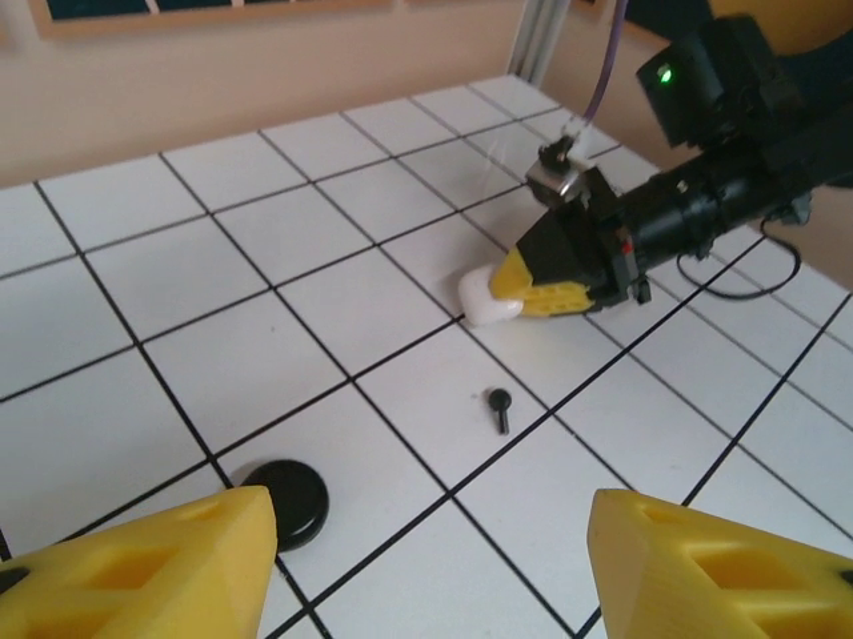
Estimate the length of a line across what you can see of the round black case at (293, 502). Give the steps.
True span: about 4.8 cm
Opposite edges: (271, 461), (312, 538)
Span in the image = sqrt((312 - 271)^2 + (538 - 461)^2) = 87 px
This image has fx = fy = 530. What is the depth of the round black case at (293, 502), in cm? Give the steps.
Depth = focal length * true span / span in the image = 530 * 4.8 / 87 = 29.2 cm
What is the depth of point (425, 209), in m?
0.497
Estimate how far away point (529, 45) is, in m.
0.742
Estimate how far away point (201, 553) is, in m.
0.069
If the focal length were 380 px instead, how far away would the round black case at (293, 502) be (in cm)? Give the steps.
Depth = focal length * true span / span in the image = 380 * 4.8 / 87 = 21.0 cm
